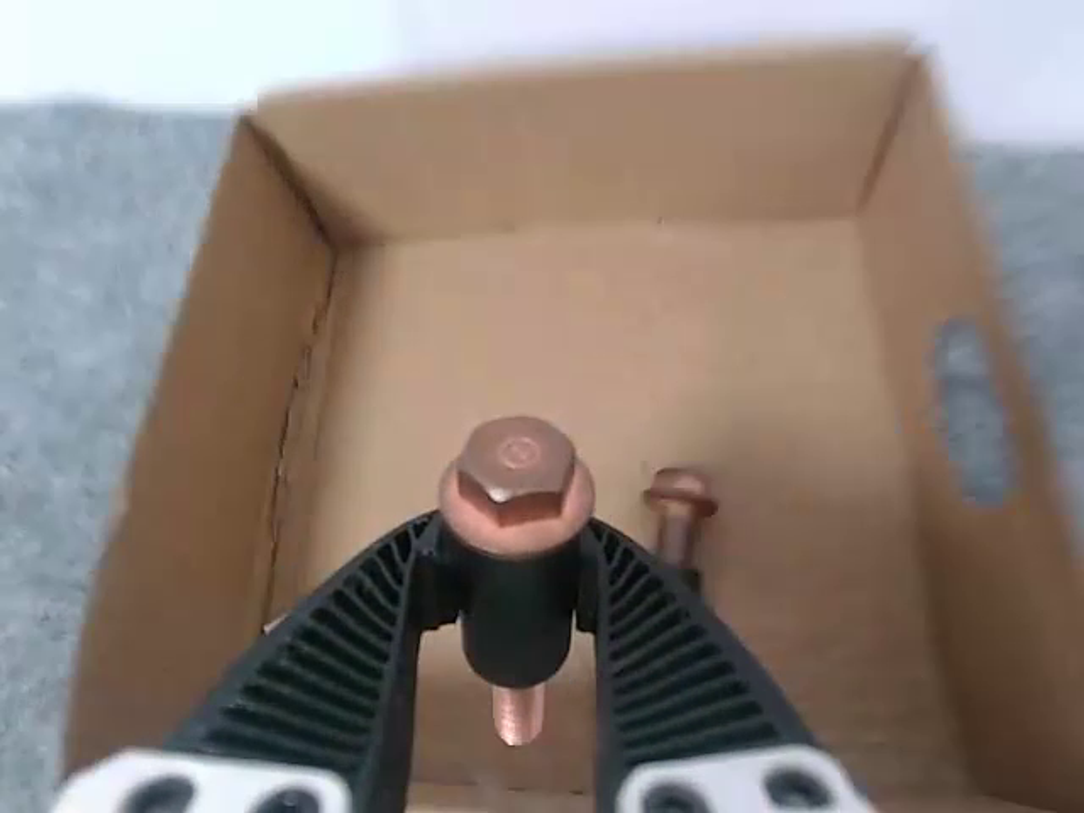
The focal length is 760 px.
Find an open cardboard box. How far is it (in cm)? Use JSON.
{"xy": [593, 138], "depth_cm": 23.1}
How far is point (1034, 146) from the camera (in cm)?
27.7
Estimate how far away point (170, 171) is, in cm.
32.0
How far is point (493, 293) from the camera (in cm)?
26.8
